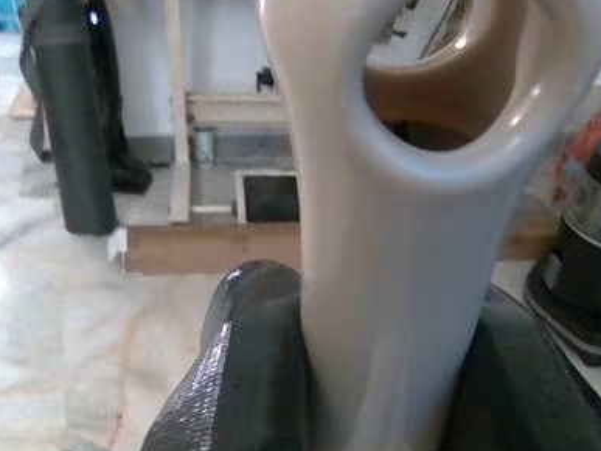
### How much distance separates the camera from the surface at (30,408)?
107.5 cm

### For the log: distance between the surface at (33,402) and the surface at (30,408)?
1.3 cm

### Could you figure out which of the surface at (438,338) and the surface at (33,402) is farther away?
The surface at (33,402)

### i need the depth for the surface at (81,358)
118.2 cm

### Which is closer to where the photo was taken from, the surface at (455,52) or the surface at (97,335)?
The surface at (455,52)

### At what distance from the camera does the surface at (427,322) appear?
6.7 cm

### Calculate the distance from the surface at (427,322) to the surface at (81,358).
121.5 cm

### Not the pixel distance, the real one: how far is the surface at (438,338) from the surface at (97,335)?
125.6 cm

